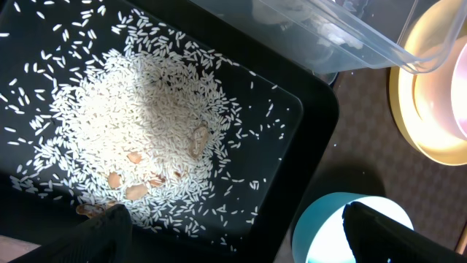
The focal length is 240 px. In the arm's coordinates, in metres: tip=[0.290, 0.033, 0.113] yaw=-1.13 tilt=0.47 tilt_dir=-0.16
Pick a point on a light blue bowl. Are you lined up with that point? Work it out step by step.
Light blue bowl: pixel (325, 220)
Spot straight below the gripper: (196, 160)
Offset right in the picture ≈ 0.112 m
Offset up in the picture ≈ -0.054 m
Picture right, in the arm's axes = (cos(yaw), sin(yaw)) = (cos(-1.13), sin(-1.13)) = (0.427, -0.904)
Picture up, in the arm's axes = (-sin(yaw), cos(yaw)) = (0.904, 0.427)
Move = offset right * picture right + offset up * picture up = 0.112 * (0.427, -0.904) + (-0.054) * (0.904, 0.427) = (-0.001, -0.124) m
Goal = tip + move = (0.290, 0.033) + (-0.001, -0.124) = (0.289, -0.091) m
Length of the move = sqrt((-0.001)^2 + (-0.124)^2) = 0.124 m
Lined up (within 0.02 m)? 0.124 >= 0.02, so no
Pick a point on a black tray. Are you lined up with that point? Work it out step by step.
Black tray: pixel (314, 109)
Spot straight below the gripper: (196, 160)
Offset right in the picture ≈ 0.108 m
Offset up in the picture ≈ 0.045 m
Picture right, in the arm's axes = (cos(yaw), sin(yaw)) = (cos(-1.13), sin(-1.13)) = (0.427, -0.904)
Picture up, in the arm's axes = (-sin(yaw), cos(yaw)) = (0.904, 0.427)
Move = offset right * picture right + offset up * picture up = 0.108 * (0.427, -0.904) + 0.045 * (0.904, 0.427) = (0.087, -0.078) m
Goal = tip + move = (0.290, 0.033) + (0.087, -0.078) = (0.377, -0.045) m
Length of the move = sqrt(0.087^2 + (-0.078)^2) = 0.117 m
Lined up (within 0.02 m)? 0.117 >= 0.02, so no
